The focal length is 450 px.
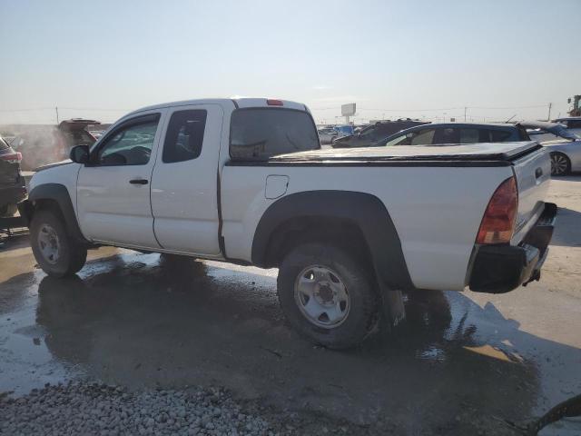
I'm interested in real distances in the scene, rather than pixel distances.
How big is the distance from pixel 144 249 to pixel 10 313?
4.81 ft

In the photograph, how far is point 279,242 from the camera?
150 inches

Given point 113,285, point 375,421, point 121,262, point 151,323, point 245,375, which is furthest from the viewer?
point 121,262

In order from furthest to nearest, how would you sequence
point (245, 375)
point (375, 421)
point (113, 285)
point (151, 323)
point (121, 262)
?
point (121, 262)
point (113, 285)
point (151, 323)
point (245, 375)
point (375, 421)

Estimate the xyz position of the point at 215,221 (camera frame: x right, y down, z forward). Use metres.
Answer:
(-0.67, 0.03, 4.08)

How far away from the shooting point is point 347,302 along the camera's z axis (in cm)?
356

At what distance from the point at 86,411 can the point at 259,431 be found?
1133 millimetres

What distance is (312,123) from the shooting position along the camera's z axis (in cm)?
536

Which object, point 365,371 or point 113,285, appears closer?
point 365,371

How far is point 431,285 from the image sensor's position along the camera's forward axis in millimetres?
3162

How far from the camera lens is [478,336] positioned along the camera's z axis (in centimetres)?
390

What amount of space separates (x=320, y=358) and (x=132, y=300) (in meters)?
2.40

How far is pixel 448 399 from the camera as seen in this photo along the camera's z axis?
299 centimetres

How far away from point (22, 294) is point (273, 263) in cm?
321

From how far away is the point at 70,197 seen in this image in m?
5.28

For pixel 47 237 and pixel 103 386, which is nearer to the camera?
pixel 103 386

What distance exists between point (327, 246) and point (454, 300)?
6.47 feet

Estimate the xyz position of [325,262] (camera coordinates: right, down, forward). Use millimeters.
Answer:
(272, 343, 3539)

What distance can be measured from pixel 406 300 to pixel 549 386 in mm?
1784

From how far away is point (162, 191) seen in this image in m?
4.39

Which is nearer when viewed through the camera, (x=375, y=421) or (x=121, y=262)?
(x=375, y=421)

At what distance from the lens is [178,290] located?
525 centimetres

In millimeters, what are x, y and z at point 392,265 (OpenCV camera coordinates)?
(723, 337, 3217)
